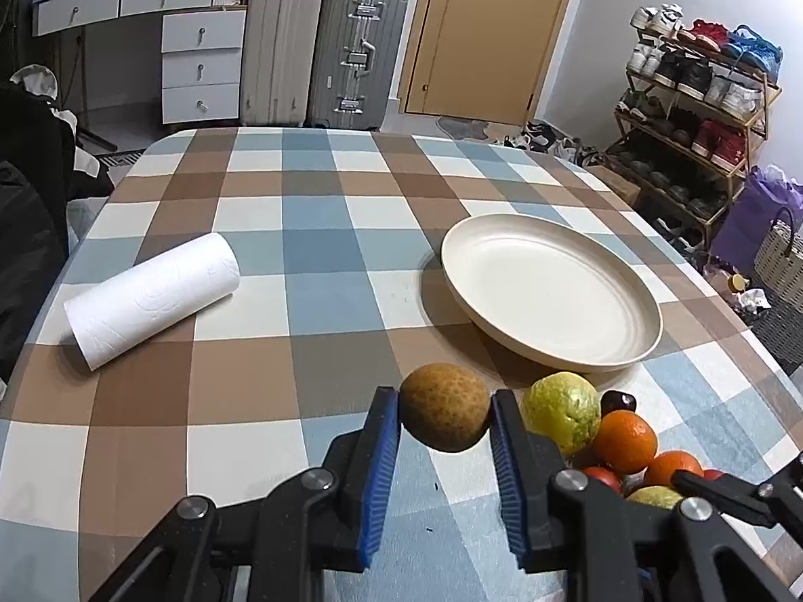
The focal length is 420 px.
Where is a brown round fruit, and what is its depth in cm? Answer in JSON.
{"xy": [446, 413], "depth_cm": 11.5}
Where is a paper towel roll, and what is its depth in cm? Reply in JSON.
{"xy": [150, 300], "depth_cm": 20.8}
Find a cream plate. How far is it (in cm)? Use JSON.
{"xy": [551, 290], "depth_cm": 36.1}
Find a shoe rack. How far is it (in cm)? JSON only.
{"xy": [692, 89], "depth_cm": 128.1}
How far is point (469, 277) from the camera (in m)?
0.344
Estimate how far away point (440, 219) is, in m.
0.424
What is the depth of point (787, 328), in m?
0.890
